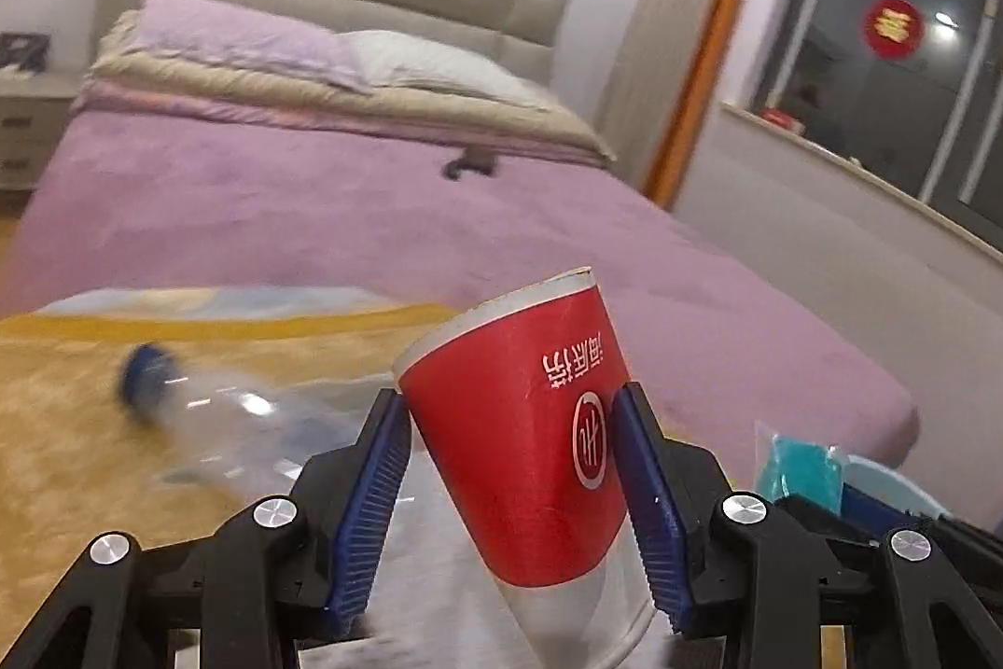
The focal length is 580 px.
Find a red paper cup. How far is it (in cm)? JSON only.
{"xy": [510, 390], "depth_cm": 10.7}
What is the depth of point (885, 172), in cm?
186.7
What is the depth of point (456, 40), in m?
2.20
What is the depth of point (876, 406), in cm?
102.6
